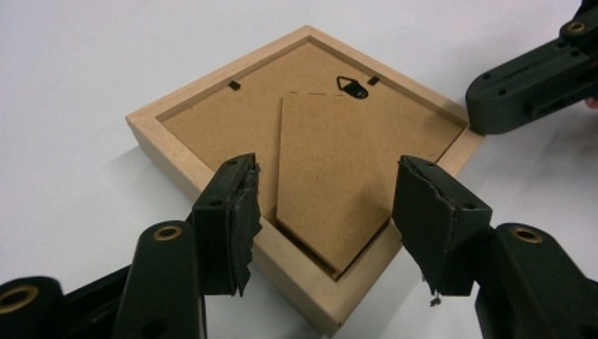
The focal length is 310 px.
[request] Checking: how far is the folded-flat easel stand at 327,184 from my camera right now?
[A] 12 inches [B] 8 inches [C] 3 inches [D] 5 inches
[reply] [D] 5 inches
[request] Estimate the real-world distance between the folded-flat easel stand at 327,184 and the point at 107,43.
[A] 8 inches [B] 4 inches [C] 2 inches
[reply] [A] 8 inches
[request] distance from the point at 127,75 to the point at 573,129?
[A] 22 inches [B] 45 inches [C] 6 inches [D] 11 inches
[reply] [D] 11 inches
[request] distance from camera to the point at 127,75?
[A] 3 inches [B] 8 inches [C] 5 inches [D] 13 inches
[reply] [B] 8 inches
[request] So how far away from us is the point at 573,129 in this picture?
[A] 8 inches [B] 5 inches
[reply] [A] 8 inches
